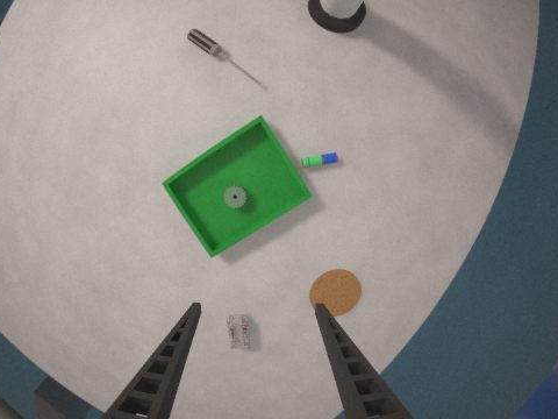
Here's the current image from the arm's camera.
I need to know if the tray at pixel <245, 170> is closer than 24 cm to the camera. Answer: No.
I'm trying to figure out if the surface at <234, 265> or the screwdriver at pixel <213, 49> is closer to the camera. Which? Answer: The screwdriver at pixel <213, 49> is closer.
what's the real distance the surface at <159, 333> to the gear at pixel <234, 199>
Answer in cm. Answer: Roughly 30 cm in a straight line.
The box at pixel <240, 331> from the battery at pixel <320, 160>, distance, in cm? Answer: Estimated: 29 cm.
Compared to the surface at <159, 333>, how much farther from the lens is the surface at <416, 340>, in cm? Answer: 105 cm behind.
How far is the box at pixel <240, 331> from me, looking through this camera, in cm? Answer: 41 cm.
